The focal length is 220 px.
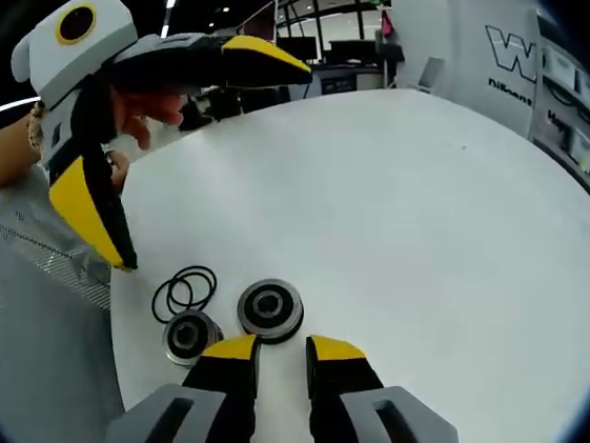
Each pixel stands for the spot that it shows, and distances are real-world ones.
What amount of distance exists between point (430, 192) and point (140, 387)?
0.344m

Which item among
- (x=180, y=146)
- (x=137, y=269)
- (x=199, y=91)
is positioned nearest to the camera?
(x=199, y=91)

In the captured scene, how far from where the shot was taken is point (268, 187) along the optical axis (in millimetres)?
259

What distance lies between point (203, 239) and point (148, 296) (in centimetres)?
7.8

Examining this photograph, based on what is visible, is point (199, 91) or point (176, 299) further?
point (176, 299)

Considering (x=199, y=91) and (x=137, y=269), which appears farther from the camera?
(x=137, y=269)

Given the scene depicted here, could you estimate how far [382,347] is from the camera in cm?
12.0

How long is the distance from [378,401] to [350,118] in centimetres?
48.8

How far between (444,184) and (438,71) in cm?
184.0

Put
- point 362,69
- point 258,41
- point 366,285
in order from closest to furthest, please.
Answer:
point 258,41
point 366,285
point 362,69

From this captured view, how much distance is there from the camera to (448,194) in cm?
22.5

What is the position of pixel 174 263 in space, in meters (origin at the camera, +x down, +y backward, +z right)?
(0.040, -0.186, -0.114)

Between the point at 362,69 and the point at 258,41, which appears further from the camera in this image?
the point at 362,69

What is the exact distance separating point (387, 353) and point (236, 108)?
10.128 feet

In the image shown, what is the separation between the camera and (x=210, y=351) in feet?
0.262

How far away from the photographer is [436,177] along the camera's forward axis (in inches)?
9.93

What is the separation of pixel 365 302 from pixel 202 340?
0.113 meters

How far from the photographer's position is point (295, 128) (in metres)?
0.404

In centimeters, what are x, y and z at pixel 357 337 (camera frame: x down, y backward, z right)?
(7.5, -12.8, 4.2)

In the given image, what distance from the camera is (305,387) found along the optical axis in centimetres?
10.7

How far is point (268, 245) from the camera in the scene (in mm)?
193

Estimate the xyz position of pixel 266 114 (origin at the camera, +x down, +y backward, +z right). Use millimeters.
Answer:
(-274, -517, -69)

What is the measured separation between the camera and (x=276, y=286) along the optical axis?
14.2 centimetres
